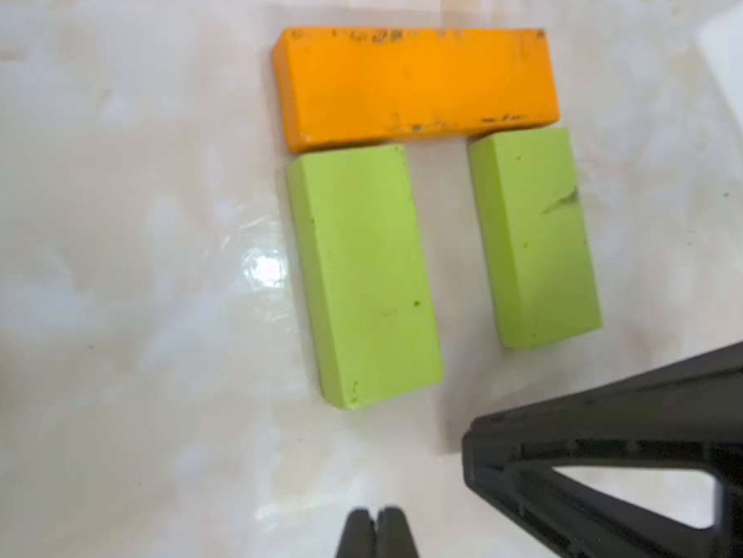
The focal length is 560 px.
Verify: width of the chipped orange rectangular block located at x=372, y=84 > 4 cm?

No

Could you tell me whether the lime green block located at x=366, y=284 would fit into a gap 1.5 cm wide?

No

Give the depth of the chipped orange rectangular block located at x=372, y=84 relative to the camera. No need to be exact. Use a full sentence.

Looking through the camera, the chipped orange rectangular block located at x=372, y=84 is about 15 cm away.

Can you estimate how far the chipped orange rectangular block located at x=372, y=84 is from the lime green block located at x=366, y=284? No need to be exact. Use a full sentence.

The distance from the lime green block located at x=366, y=284 to the chipped orange rectangular block located at x=372, y=84 is 5 cm.

